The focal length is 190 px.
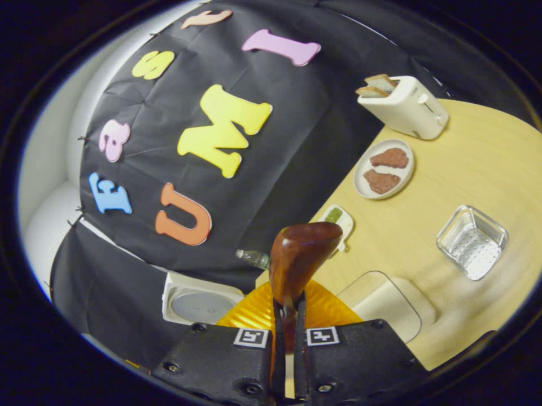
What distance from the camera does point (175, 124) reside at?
0.65m

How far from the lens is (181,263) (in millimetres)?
840

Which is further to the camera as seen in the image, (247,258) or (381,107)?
(247,258)

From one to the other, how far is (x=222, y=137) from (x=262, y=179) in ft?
0.83

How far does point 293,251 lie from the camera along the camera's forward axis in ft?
0.26

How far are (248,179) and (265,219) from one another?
0.21 metres

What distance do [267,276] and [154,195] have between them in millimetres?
719

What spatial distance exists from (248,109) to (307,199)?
485 mm

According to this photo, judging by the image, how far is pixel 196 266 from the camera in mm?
849

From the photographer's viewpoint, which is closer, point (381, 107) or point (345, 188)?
point (381, 107)

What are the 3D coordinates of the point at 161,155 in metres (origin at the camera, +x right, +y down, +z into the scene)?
(-0.509, -0.247, 0.706)

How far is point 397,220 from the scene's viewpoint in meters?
0.36

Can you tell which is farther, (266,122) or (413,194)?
(266,122)

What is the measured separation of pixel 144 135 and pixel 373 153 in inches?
38.23

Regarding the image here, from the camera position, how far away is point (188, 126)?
2.143 feet

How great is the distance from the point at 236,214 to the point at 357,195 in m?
0.52

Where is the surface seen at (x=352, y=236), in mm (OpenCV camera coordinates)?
(231, 110, 478)

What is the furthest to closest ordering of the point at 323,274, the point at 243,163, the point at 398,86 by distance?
the point at 243,163
the point at 323,274
the point at 398,86

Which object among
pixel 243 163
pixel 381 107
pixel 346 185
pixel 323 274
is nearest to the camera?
pixel 381 107

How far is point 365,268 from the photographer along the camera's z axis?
0.38 m

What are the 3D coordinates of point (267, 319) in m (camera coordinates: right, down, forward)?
(-0.004, 0.074, 0.082)

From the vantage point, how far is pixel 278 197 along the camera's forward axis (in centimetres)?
76.0

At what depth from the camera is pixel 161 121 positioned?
63.7cm
